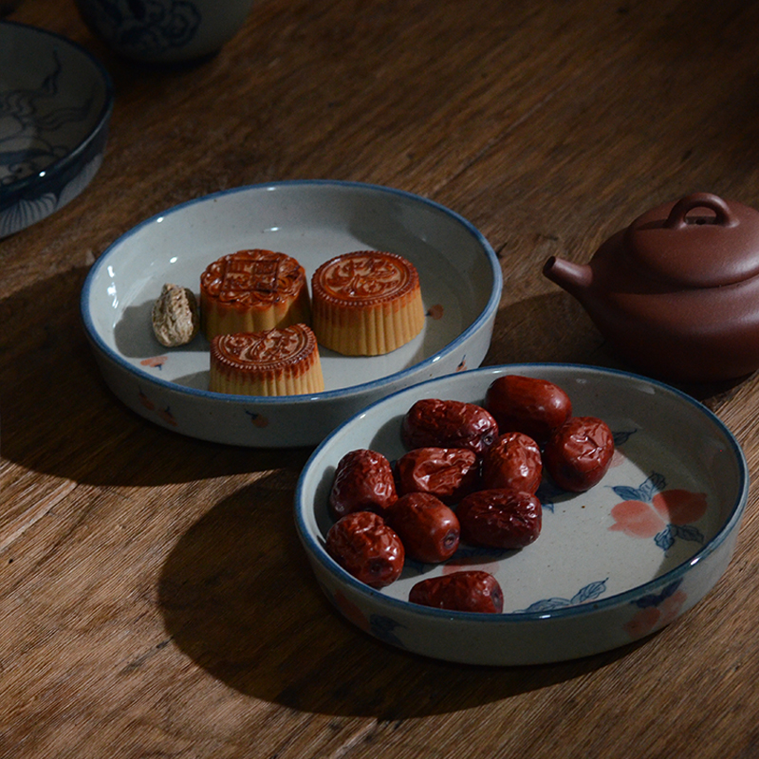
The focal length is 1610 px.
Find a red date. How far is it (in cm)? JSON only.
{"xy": [448, 425], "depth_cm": 69.2}
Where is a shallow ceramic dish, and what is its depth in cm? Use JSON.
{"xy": [580, 539], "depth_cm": 67.3}
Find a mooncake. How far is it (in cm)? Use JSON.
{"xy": [366, 303], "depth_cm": 76.8}
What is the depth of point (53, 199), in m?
0.892
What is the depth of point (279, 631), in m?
0.661
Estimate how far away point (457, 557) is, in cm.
66.6
